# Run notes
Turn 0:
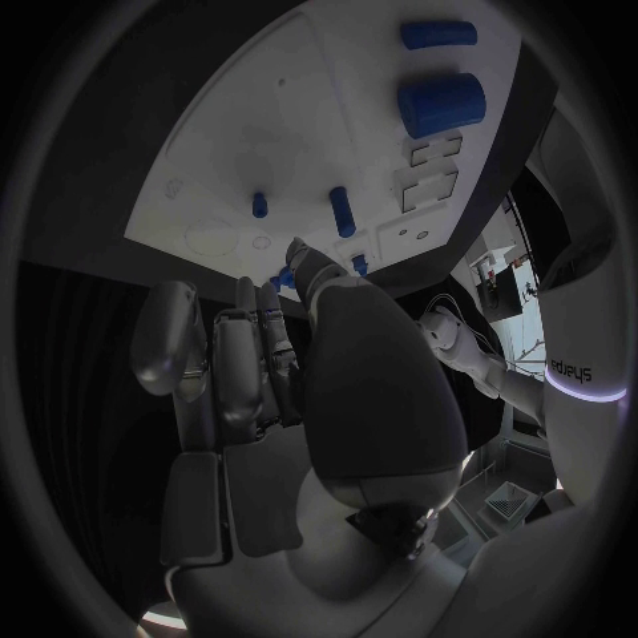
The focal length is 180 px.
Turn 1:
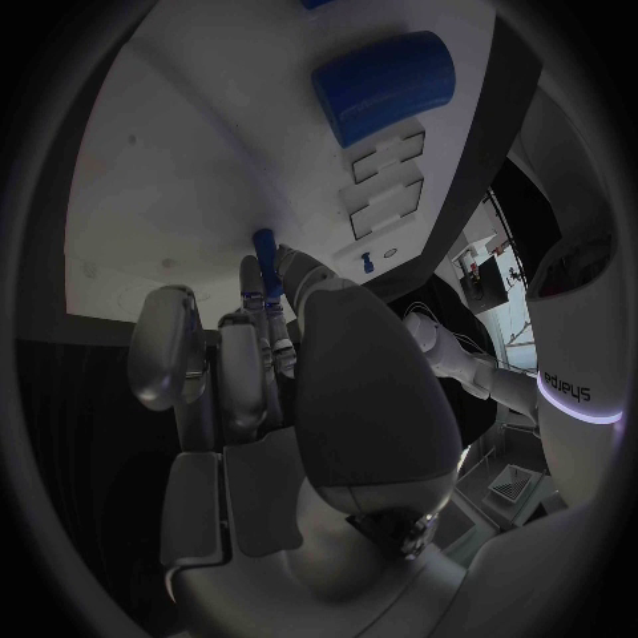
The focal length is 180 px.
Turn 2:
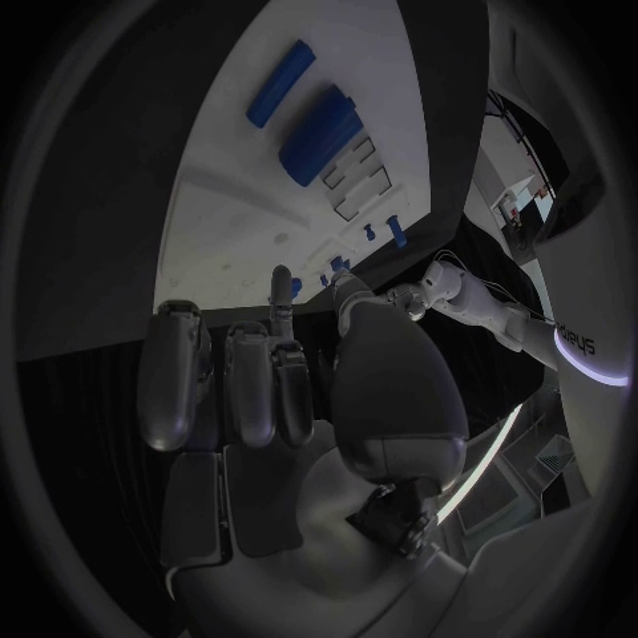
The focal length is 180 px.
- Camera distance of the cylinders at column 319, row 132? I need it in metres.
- 0.095 m.
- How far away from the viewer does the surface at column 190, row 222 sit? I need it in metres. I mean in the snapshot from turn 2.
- 0.121 m.
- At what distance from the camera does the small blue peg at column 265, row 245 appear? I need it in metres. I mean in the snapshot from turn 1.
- 0.119 m.
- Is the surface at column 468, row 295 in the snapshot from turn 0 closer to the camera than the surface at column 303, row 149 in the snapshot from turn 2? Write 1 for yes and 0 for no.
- 0
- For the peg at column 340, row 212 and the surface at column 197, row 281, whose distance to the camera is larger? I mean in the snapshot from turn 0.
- The surface at column 197, row 281.
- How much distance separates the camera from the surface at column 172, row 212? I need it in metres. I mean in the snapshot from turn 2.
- 0.111 m.
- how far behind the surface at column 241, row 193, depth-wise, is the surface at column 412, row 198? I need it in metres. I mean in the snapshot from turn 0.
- 0.040 m.
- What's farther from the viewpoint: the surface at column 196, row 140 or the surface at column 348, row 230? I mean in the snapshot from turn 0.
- The surface at column 348, row 230.
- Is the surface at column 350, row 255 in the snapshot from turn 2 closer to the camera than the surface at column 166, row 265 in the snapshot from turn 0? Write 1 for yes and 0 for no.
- 0
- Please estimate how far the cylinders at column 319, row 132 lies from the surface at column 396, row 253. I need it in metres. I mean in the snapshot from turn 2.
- 0.436 m.
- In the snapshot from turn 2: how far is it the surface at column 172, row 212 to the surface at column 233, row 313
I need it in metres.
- 0.253 m.
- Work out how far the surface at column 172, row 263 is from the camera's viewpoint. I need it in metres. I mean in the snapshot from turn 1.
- 0.101 m.
